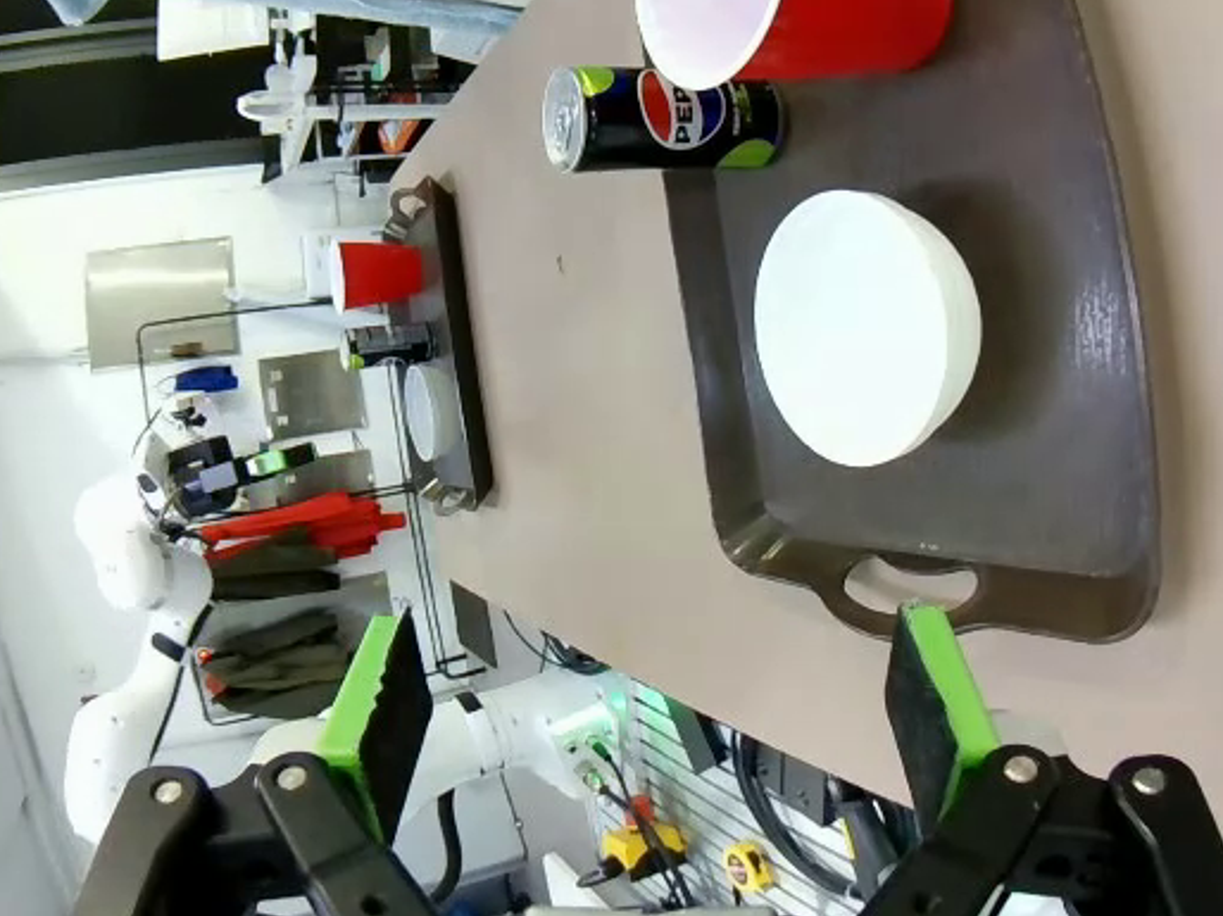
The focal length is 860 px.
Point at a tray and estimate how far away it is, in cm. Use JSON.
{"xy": [1036, 488], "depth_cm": 33.2}
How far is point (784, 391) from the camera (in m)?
0.383
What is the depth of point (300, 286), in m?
4.240
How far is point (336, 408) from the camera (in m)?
4.315
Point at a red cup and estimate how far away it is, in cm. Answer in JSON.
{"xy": [369, 272], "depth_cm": 100.6}
